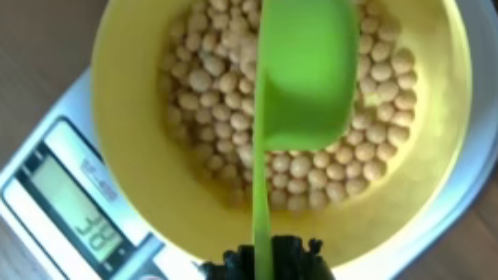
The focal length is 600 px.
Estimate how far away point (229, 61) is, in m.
0.222
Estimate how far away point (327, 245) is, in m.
0.192
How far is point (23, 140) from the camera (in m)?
0.299
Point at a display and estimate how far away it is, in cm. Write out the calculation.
Position in the image: (82, 216)
Edge pixels: (38, 167), (113, 252)
Span in the image = √((113 - 38)² + (252 - 167)²) = 113 px
Actual span ≈ 5.2 cm
Distance = focal length · actual span / span in the image = 600 · 5.2 / 113 = 27.6 cm
